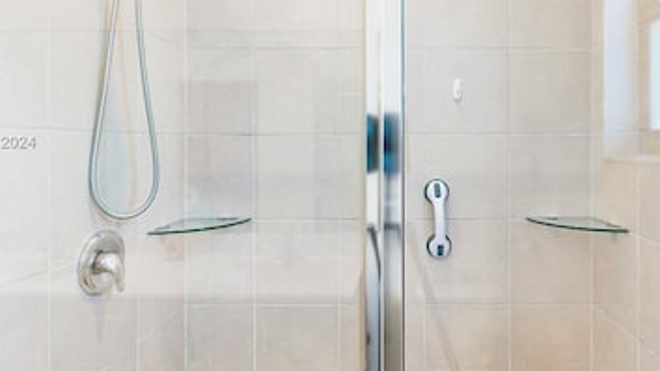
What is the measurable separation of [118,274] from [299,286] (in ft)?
0.99

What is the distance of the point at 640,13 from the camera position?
95 centimetres

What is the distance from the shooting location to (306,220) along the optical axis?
1.00 meters

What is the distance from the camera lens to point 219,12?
979 mm

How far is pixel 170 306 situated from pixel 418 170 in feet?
1.45

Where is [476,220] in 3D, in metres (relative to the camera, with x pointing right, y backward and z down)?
(0.23, -0.99, 0.05)

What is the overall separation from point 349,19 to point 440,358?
0.54 meters

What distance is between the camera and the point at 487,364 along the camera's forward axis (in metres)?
1.02

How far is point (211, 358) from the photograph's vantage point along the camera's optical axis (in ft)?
3.39

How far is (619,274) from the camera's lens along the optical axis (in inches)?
38.3

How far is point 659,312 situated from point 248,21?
782mm

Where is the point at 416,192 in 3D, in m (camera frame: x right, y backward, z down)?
(0.13, -0.97, 0.01)

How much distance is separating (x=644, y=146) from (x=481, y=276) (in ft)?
1.07

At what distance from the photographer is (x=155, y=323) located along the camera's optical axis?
3.48ft

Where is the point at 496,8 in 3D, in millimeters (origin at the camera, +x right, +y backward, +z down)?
(259, -960, -274)

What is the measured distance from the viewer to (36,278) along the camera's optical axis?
1.10 m

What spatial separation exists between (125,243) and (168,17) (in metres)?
0.36

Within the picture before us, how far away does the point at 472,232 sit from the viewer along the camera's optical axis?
99 centimetres
